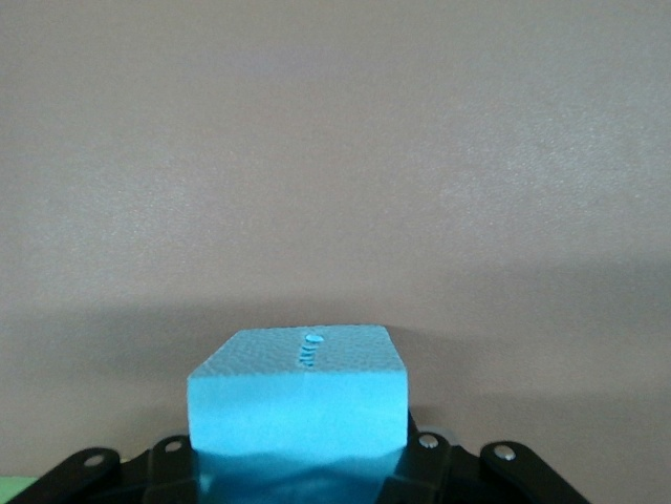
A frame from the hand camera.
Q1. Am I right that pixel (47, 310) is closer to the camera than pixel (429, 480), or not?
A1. No.

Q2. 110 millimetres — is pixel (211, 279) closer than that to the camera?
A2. No.

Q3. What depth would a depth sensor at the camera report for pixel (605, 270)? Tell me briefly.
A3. 157 millimetres or so.

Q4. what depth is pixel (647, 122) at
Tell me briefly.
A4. About 155 millimetres.

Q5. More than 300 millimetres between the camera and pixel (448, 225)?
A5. No.

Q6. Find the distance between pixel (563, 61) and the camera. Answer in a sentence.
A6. Its depth is about 158 millimetres.

